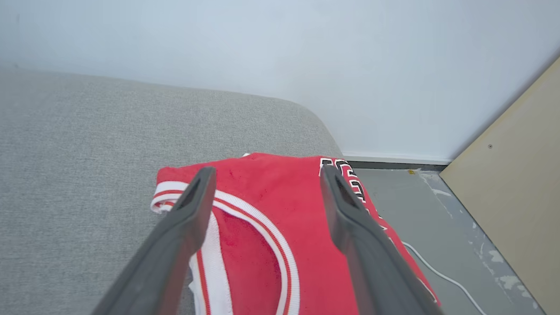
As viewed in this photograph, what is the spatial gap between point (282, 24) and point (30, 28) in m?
0.444

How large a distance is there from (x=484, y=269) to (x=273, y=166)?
0.910m

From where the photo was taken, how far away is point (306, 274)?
184 mm

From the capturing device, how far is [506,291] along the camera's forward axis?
744 millimetres

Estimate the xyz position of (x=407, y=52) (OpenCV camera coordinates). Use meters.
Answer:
(0.307, -0.253, 0.635)

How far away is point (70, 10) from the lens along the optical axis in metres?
0.425

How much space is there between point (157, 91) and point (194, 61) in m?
0.194

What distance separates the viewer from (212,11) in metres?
0.481

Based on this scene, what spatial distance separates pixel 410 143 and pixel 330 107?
0.377 meters

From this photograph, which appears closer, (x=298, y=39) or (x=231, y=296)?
(x=231, y=296)

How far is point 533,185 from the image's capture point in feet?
2.598

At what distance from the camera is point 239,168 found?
21.6 centimetres

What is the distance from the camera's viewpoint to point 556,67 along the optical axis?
2.401ft

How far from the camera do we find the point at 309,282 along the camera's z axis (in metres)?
0.182

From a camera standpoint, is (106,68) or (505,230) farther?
(505,230)

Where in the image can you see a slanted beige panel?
(548, 195)

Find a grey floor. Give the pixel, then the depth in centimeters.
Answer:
(441, 232), 84.5 centimeters

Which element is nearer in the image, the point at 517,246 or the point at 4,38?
the point at 4,38

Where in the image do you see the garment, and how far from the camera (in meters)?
(265, 210), 0.202 meters

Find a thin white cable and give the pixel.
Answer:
[447, 279]

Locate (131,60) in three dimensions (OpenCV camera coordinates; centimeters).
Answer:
(-28.9, -18.9, 50.6)
